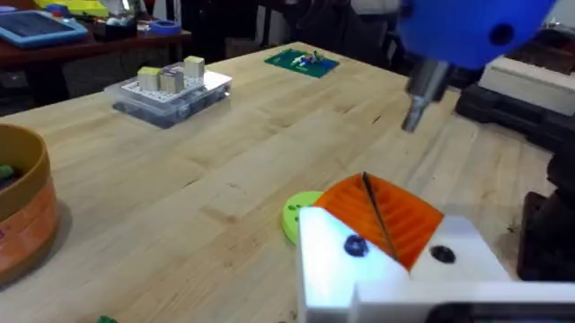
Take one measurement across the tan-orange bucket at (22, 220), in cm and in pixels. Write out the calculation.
Physical span ≈ 13.6 cm
Opposite edges: (30, 130), (30, 271)
Span in pixels = 271 − 130 = 141 px
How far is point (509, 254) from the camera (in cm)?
40.6
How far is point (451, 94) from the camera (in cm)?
88.0
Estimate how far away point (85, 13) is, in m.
1.348
